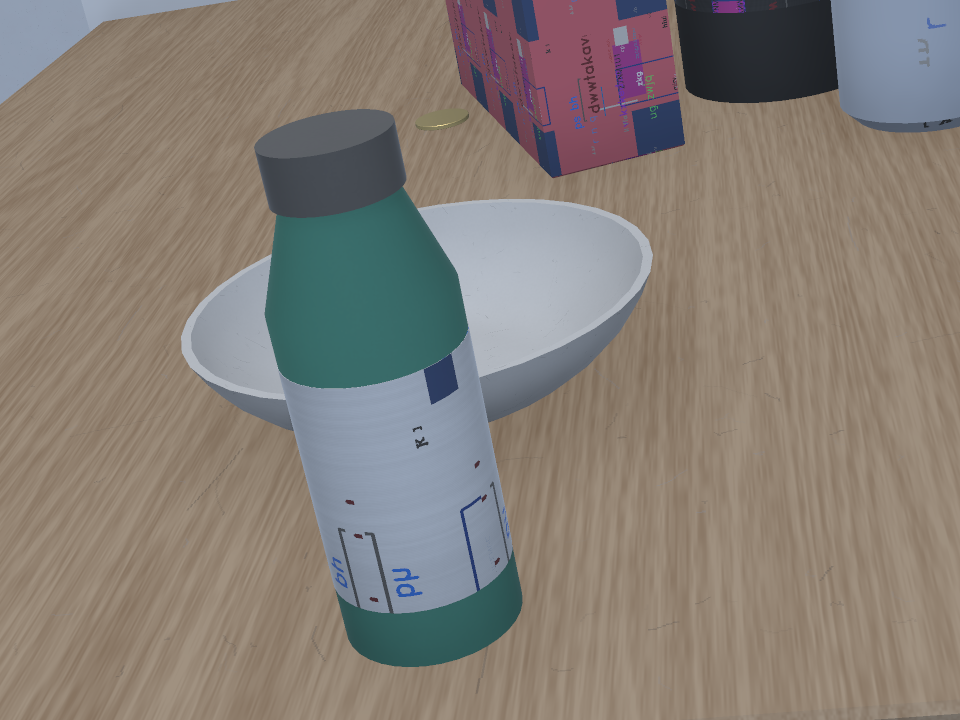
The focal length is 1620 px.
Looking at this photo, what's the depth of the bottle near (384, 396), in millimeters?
343
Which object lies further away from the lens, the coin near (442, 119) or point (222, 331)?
coin near (442, 119)
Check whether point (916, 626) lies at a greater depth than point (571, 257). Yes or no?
no
